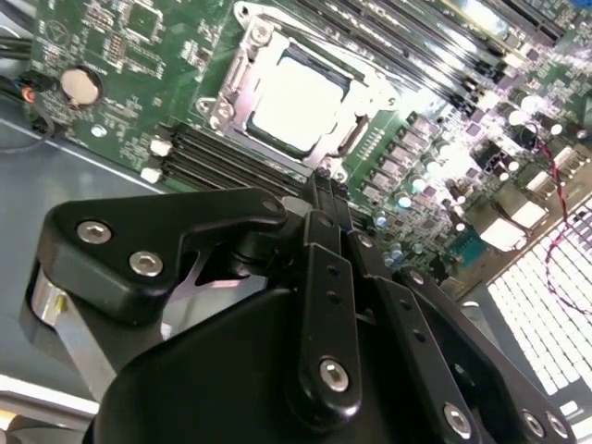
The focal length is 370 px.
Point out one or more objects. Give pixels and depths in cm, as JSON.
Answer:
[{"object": "shiny silver square cpu", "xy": [298, 103], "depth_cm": 20.5}]

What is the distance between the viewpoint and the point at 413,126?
21.4 centimetres

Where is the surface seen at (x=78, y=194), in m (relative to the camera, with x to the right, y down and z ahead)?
(-0.122, -0.014, 0.205)

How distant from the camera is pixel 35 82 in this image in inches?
7.81

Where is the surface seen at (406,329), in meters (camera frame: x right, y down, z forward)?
(0.025, 0.025, 0.082)

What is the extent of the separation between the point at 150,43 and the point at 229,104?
0.052m

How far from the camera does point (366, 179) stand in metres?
0.239

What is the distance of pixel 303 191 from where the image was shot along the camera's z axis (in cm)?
15.8

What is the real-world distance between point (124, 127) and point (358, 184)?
0.151 m

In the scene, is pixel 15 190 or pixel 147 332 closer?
pixel 147 332

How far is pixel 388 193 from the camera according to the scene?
24.5 centimetres

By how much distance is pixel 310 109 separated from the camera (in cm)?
20.7

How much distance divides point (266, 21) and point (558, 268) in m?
0.206

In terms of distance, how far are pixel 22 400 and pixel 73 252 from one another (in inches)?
3.63

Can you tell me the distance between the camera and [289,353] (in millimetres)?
68

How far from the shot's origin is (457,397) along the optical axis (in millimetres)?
70

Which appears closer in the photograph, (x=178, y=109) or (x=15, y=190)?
(x=15, y=190)

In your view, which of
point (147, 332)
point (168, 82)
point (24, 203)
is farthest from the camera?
point (168, 82)
